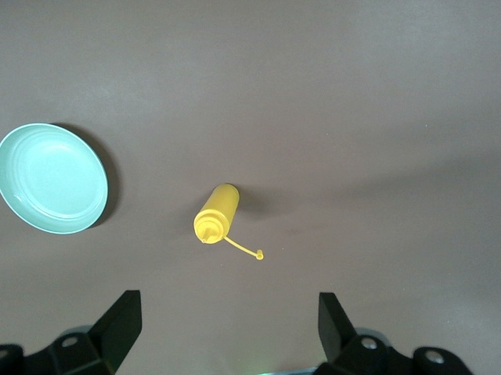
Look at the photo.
Only counting the approach direction, the yellow squeeze bottle at (214,218) is forward of the fingertip plane by 23.9 cm.
To grasp the yellow squeeze bottle at (214,218), the jaws have to slide left.
